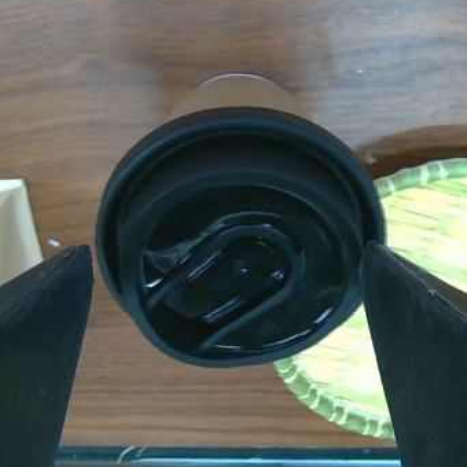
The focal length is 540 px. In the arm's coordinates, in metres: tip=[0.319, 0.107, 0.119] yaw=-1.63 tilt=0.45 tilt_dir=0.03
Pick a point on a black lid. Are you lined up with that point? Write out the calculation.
Black lid: pixel (241, 214)
Spot straight below the gripper: (224, 253)
Error right in the picture ~ 0.005 m
Error up in the picture ~ 0.018 m
Picture right, in the arm's axes = (cos(yaw), sin(yaw)) = (cos(-1.63), sin(-1.63)) = (-0.059, -0.998)
Picture up, in the arm's axes = (-sin(yaw), cos(yaw)) = (0.998, -0.059)
Move = error right * picture right + error up * picture up = 0.005 * (-0.059, -0.998) + 0.018 * (0.998, -0.059) = (0.018, -0.006) m
Target = tip + move = (0.319, 0.107) + (0.018, -0.006) = (0.337, 0.101) m
Length of the move = sqrt(0.018**2 + (-0.006)**2) = 0.019 m
Lined up (within 0.02 m)? 0.019 < 0.02, so yes
